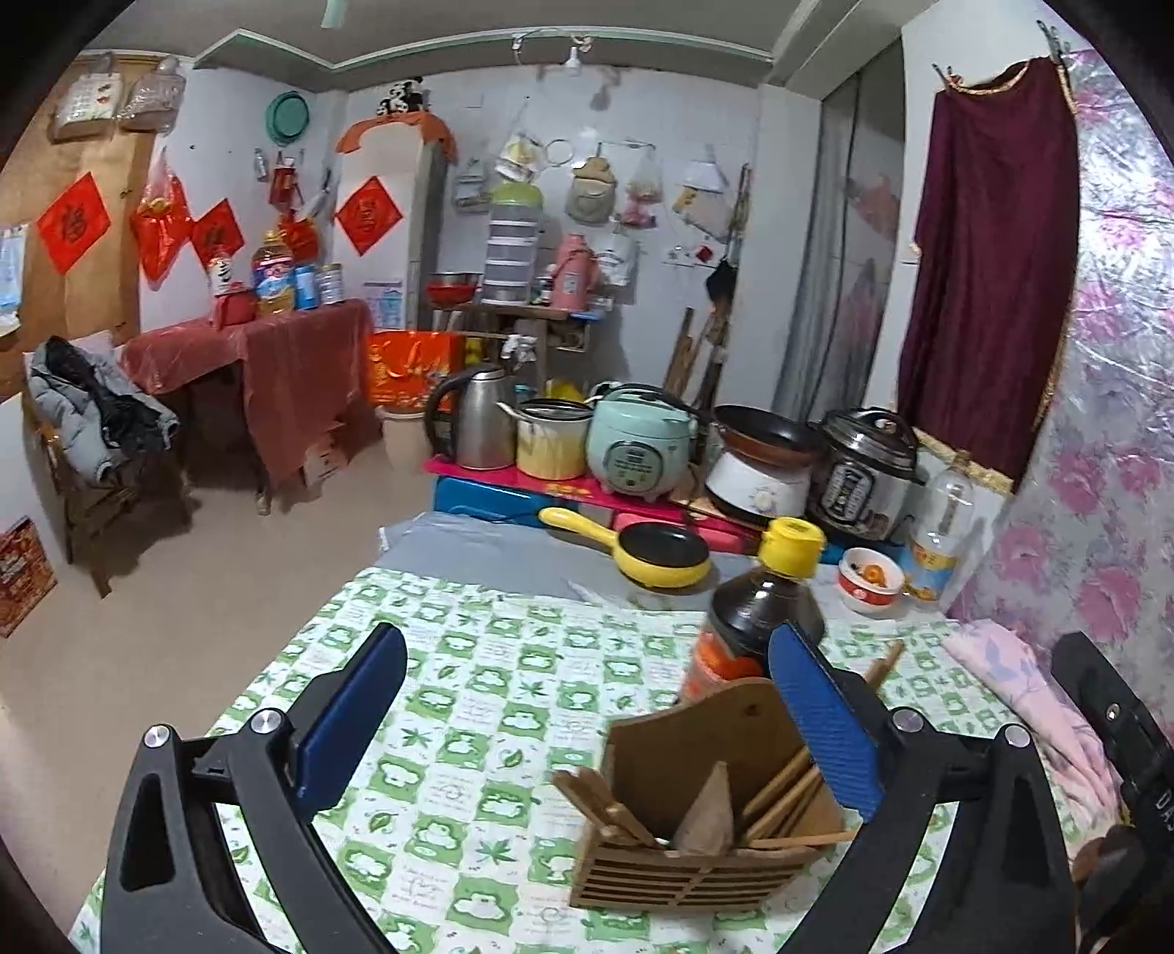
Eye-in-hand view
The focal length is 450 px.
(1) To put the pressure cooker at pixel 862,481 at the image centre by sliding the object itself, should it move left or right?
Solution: left
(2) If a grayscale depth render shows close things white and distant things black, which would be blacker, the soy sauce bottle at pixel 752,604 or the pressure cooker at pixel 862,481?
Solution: the pressure cooker
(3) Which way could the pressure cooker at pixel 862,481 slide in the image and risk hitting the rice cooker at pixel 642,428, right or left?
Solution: left
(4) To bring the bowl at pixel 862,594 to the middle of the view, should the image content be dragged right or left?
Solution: left
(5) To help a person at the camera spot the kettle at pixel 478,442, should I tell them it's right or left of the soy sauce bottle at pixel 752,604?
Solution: left
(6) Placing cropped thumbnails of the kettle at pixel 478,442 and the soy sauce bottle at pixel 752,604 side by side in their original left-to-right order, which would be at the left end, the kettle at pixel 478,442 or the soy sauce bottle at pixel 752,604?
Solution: the kettle
